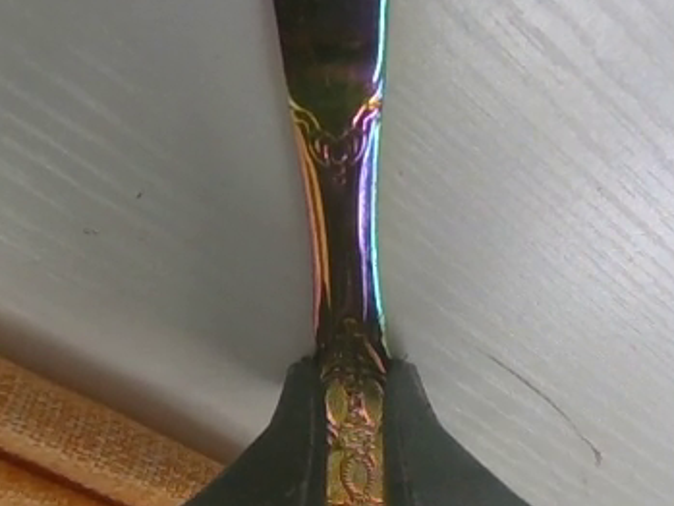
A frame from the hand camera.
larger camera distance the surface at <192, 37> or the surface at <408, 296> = surface at <408, 296>
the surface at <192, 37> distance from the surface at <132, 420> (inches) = 3
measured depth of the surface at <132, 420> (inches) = 6
